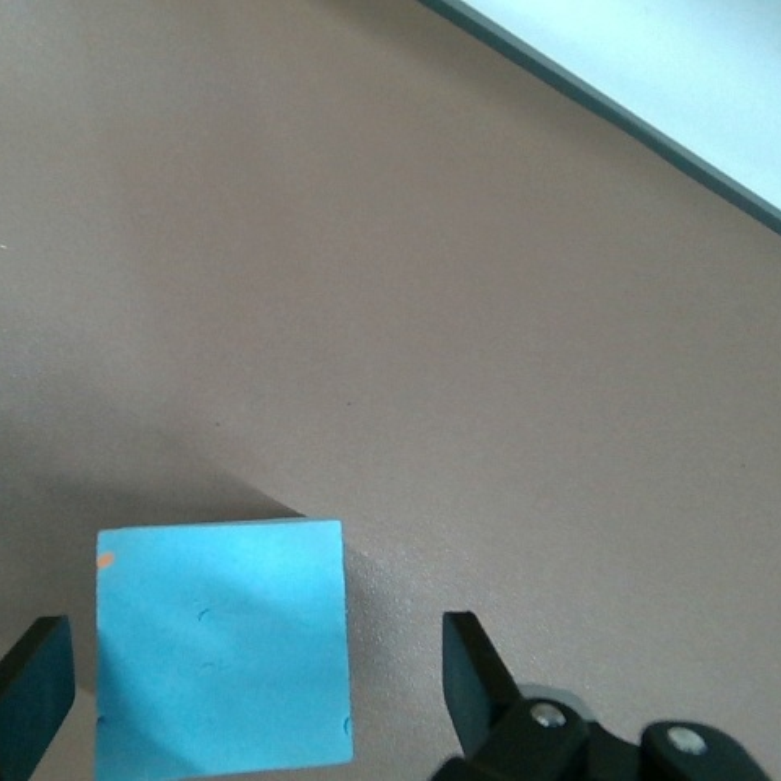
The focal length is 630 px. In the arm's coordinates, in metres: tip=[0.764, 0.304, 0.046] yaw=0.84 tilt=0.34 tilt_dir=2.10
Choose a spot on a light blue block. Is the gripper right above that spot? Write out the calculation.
Light blue block: at (222, 617)
Spot straight below the gripper: (258, 622)
Gap right in the image ≈ -0.009 m
Gap up in the image ≈ 0.003 m
Image right, in the arm's axes = (cos(yaw), sin(yaw)) = (cos(0.84), sin(0.84)) = (0.667, 0.745)
Image up, in the arm's axes = (-sin(yaw), cos(yaw)) = (-0.745, 0.667)
Move = gap right × image right + gap up × image up = -0.009 × (0.667, 0.745) + 0.003 × (-0.745, 0.667) = (-0.008, -0.005) m
New position = tip + move = (0.764, 0.304) + (-0.008, -0.005) = (0.756, 0.299) m
Length of the move = √((-0.008)² + (-0.005)²) = 0.009 m
Lined up (within 0.02 m)? 0.009 < 0.02, so yes
